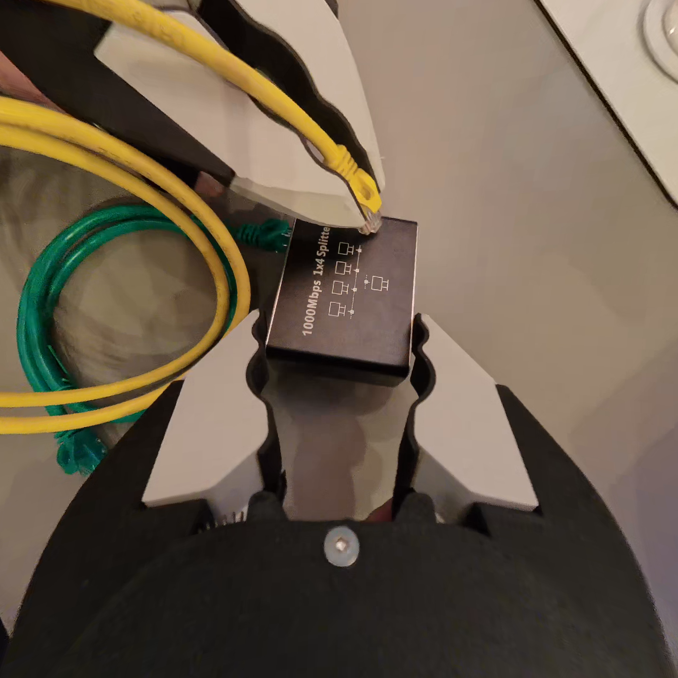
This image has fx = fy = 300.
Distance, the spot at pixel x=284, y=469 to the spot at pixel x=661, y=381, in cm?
about 22.6 centimeters
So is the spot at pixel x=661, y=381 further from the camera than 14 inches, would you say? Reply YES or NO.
NO
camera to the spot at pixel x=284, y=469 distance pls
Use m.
about 0.158 meters
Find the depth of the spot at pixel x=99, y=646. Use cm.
about 3.9 centimeters
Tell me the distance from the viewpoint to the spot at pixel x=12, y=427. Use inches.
about 4.5 inches
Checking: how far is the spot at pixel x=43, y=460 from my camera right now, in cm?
about 15.3 centimeters
